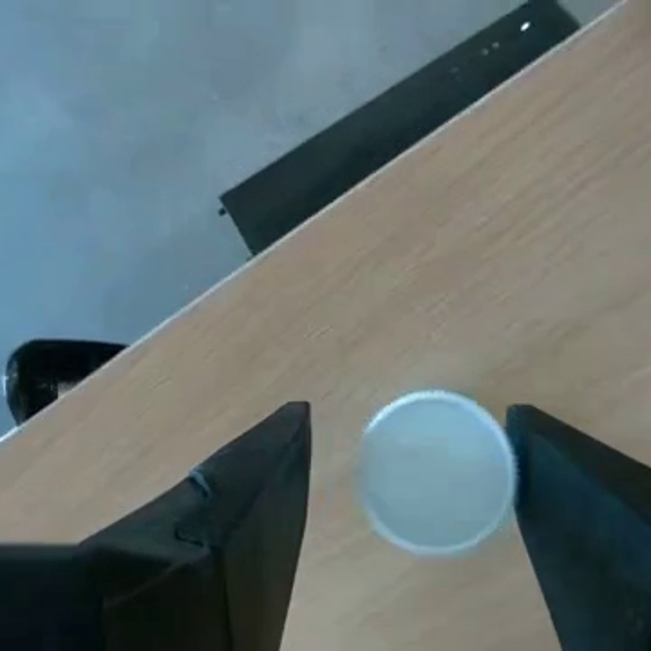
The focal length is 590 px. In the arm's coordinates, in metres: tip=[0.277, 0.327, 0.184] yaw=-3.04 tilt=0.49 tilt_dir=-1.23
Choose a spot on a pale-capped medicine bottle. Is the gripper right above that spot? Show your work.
Pale-capped medicine bottle: at (438, 469)
Spot straight below the gripper: (419, 432)
Offset right in the picture ≈ 0.003 m
Offset up in the picture ≈ -0.005 m
Picture right, in the arm's axes = (cos(yaw), sin(yaw)) = (cos(-3.04), sin(-3.04)) = (-0.995, -0.101)
Picture up, in the arm's axes = (-sin(yaw), cos(yaw)) = (0.101, -0.995)
Move = offset right × picture right + offset up × picture up = 0.003 × (-0.995, -0.101) + (-0.005) × (0.101, -0.995) = (-0.003, 0.005) m
New position = tip + move = (0.277, 0.327) + (-0.003, 0.005) = (0.274, 0.332) m
Distance to move = √((-0.003)² + 0.005²) = 0.006 m
Lined up (within 0.02 m)? 0.006 < 0.02, so yes
